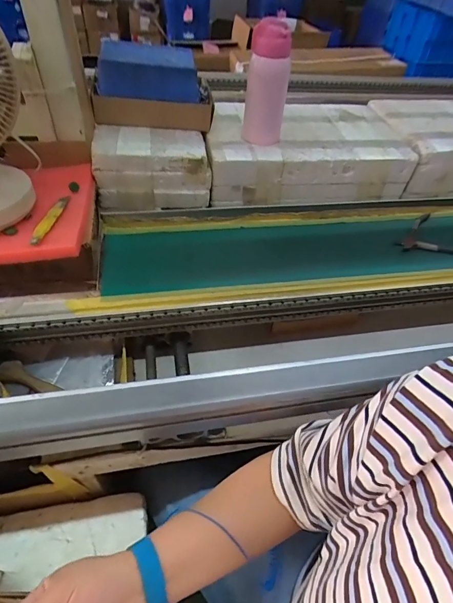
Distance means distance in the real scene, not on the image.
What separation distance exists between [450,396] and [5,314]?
19.33 inches

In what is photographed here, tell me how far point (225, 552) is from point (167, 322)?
279mm

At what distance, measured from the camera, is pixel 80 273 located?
0.595m

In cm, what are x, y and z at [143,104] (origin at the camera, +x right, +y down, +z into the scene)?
(-15.7, -37.4, 67.4)

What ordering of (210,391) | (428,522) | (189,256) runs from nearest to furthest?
(428,522) < (210,391) < (189,256)

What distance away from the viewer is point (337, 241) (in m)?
0.620

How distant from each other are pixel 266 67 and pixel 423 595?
2.411ft

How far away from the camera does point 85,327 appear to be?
0.481 m

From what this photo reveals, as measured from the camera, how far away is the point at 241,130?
2.469 ft

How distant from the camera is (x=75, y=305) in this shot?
0.472 m

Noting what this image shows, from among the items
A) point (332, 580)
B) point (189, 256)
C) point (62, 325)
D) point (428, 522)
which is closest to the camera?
point (428, 522)

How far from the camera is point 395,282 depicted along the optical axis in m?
0.552

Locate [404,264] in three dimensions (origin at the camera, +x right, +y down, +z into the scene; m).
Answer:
(0.288, -0.060, 0.575)

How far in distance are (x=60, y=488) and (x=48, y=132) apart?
586 millimetres

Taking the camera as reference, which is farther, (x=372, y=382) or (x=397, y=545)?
(x=372, y=382)

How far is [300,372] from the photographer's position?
429 millimetres

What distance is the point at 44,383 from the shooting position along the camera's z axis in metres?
0.482

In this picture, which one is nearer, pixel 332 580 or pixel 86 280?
pixel 332 580

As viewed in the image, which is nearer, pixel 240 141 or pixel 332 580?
pixel 332 580

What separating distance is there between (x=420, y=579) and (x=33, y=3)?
0.769 meters

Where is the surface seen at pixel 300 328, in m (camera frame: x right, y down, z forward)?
(0.128, 0.046, 0.614)

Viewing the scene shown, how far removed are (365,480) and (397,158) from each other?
28.17 inches

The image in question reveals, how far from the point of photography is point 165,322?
503 mm
